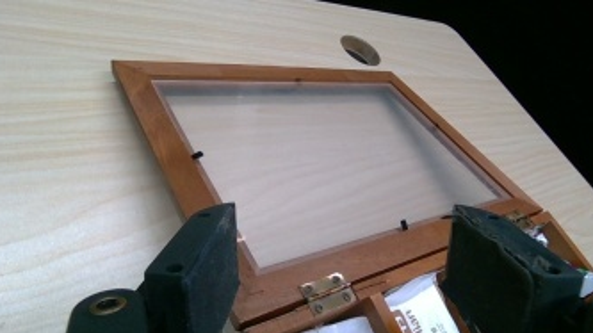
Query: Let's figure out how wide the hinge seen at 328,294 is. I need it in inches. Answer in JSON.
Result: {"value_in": 0.6}
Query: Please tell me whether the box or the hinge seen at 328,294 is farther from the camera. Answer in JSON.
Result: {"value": "box"}
